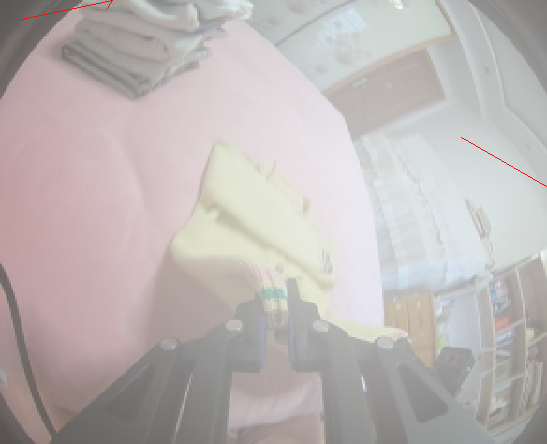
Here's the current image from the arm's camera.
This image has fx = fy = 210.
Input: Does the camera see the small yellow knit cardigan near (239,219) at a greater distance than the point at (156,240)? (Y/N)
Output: Y.
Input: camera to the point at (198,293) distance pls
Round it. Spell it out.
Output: Twenty-two centimetres.
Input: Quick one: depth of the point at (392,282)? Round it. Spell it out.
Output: One hundred nineteen centimetres.
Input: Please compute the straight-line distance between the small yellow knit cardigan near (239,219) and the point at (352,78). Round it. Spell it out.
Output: Two hundred twenty-two centimetres.
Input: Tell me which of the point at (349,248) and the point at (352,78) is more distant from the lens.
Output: The point at (352,78).
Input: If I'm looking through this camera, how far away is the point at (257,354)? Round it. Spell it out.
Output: Seven centimetres.
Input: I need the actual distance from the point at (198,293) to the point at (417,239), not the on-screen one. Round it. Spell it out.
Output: One hundred thirty-nine centimetres.
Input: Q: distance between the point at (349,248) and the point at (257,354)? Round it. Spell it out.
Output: Fifty-six centimetres.
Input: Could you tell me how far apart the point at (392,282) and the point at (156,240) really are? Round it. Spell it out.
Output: One hundred thirty-nine centimetres.
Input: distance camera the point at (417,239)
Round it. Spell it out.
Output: One hundred fifteen centimetres.
